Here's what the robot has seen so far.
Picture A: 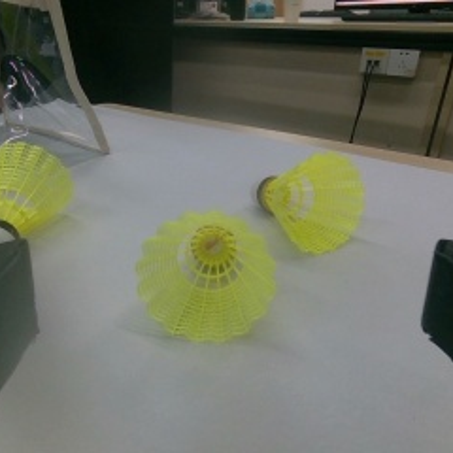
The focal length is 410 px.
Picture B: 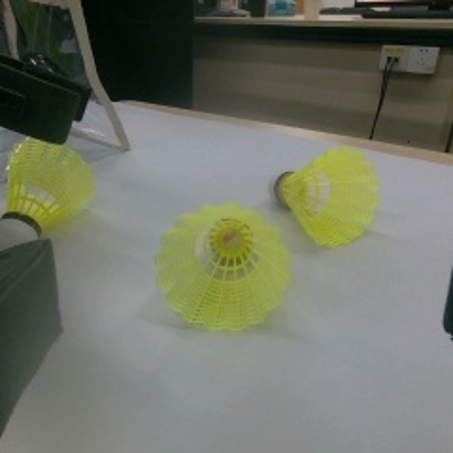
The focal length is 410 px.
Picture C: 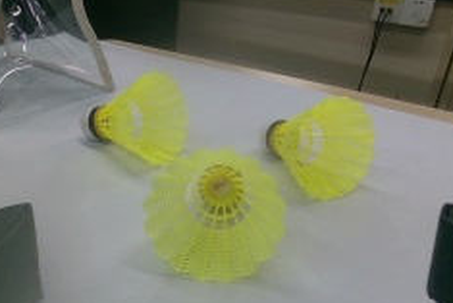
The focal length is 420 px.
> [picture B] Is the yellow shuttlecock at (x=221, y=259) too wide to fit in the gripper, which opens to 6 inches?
No.
